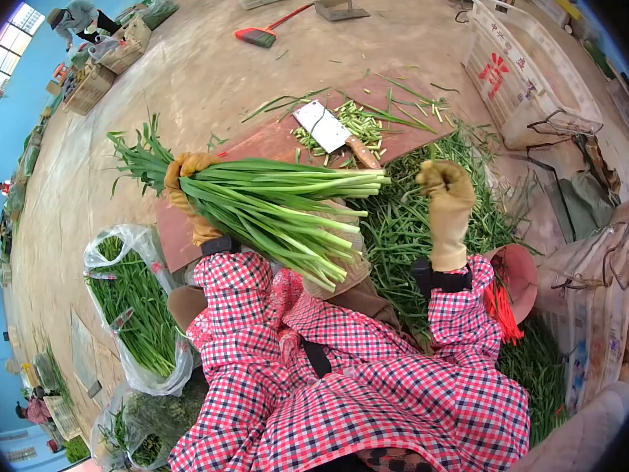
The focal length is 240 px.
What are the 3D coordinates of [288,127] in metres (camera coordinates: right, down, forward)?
(-0.067, -0.291, 0.598)

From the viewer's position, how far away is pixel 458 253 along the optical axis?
0.293m

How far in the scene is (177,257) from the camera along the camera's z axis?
63.2 centimetres

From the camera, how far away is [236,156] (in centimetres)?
61.2

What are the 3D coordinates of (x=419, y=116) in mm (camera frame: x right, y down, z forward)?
(282, -318, 546)

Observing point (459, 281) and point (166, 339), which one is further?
point (166, 339)

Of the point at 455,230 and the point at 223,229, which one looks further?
the point at 223,229

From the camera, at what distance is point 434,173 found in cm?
29.3

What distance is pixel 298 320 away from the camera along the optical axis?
1.556ft

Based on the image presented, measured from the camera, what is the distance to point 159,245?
28.04 inches

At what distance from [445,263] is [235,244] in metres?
0.307

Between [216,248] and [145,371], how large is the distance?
81.3 cm

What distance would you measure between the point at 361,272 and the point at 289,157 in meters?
0.331

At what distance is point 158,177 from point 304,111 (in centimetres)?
42.7

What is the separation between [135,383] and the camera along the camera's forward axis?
53.9cm

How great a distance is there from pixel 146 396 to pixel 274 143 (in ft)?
3.338

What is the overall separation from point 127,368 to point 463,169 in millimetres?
1049

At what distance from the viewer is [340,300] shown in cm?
43.3

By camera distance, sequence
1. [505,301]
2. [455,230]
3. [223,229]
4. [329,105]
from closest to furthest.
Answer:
[455,230], [223,229], [329,105], [505,301]

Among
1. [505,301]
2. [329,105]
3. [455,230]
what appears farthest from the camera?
[505,301]

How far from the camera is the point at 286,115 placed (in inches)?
23.81

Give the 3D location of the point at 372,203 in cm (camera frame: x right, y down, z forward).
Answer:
(17.6, -9.9, 71.5)

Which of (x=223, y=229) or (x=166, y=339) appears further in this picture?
(x=166, y=339)
